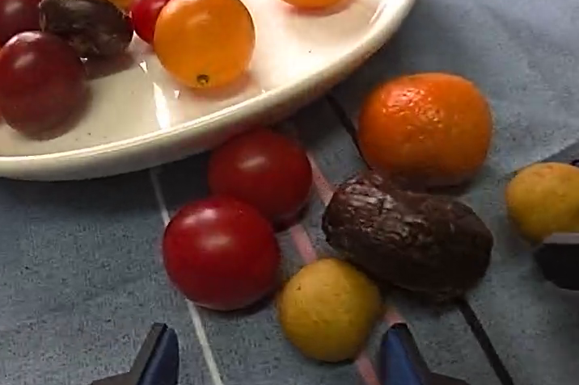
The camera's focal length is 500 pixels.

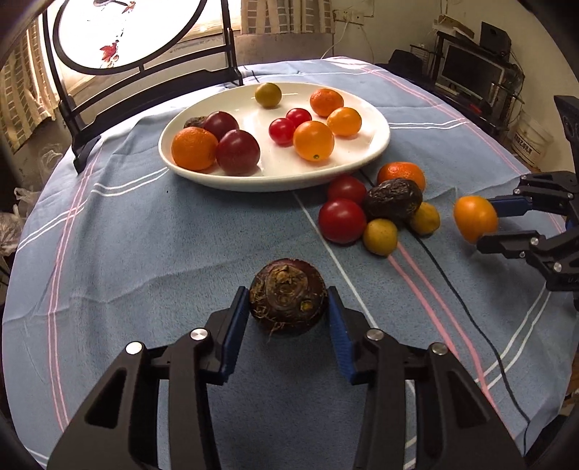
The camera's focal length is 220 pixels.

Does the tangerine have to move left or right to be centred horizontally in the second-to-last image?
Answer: Left.
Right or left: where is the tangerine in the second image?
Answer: Left.
